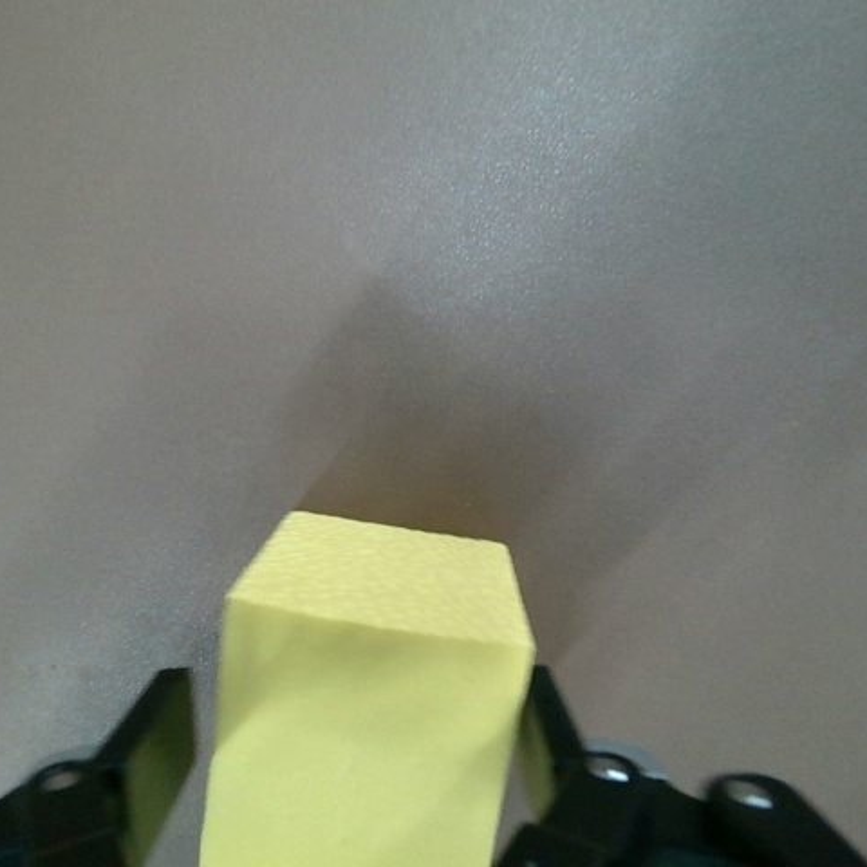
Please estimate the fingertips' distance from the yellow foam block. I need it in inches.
1.3 inches.
